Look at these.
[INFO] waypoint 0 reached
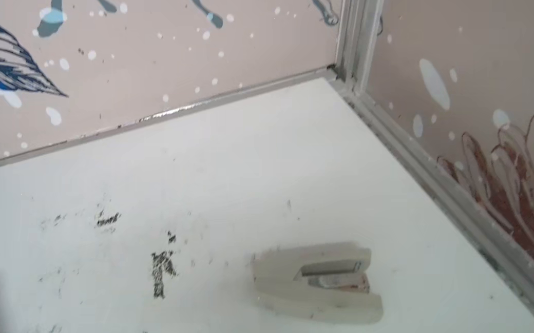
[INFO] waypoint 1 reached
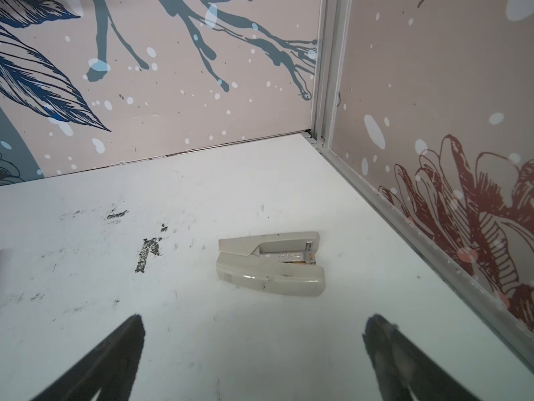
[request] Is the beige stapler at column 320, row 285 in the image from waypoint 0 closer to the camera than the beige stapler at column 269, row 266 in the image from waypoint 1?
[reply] no
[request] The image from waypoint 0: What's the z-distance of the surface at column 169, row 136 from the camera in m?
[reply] 0.455 m
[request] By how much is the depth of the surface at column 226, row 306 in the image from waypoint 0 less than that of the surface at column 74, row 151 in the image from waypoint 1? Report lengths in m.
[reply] 0.100 m
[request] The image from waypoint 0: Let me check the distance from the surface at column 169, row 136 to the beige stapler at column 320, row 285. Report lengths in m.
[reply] 0.270 m
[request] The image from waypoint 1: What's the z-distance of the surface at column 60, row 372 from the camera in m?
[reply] 0.168 m
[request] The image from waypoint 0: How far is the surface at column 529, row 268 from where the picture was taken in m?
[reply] 0.387 m
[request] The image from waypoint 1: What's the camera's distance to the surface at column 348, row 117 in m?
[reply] 0.434 m
